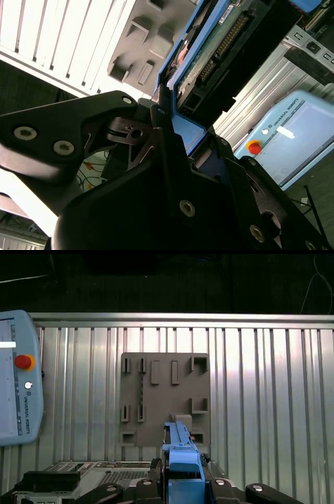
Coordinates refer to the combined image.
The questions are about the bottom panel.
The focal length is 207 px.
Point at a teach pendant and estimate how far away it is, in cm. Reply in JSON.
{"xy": [15, 379], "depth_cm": 44.4}
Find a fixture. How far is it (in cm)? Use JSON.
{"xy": [164, 395], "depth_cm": 47.7}
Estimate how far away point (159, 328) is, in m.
0.500
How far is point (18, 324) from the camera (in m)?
0.450
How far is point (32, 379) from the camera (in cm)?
44.1
